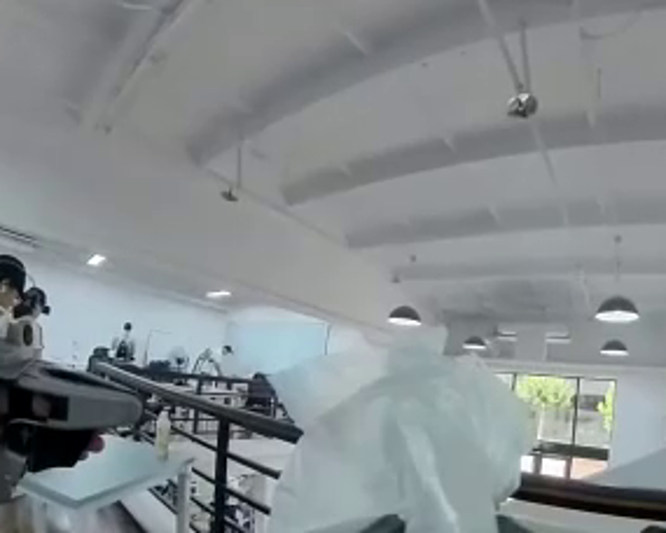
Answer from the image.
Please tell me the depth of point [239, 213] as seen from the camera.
about 5.33 m
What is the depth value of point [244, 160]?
about 4.67 m
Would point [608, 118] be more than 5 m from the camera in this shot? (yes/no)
no
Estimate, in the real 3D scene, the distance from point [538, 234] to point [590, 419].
about 3.89 m
